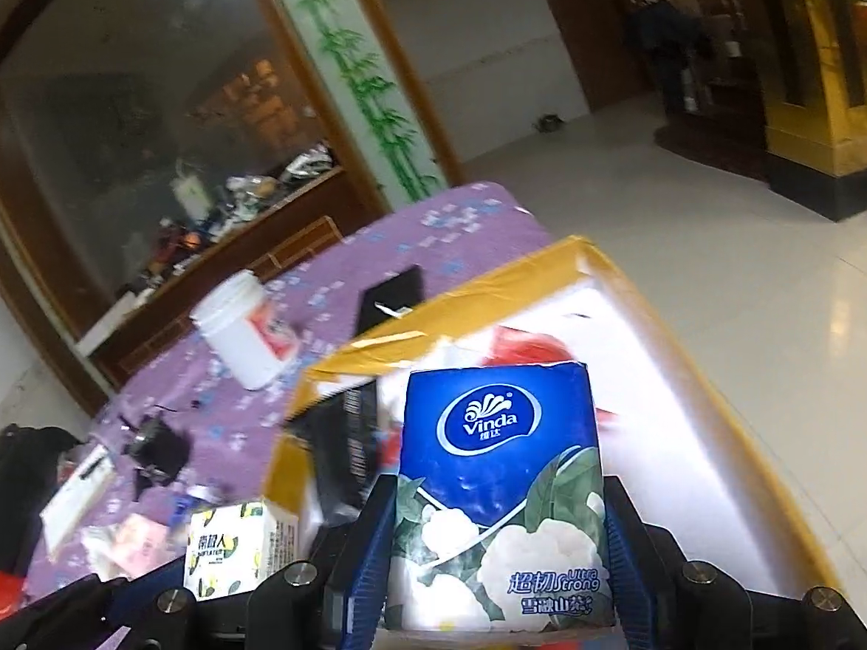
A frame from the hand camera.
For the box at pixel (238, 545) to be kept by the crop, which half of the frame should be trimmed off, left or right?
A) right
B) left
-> A
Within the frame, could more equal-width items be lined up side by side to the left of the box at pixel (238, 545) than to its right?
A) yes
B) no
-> B
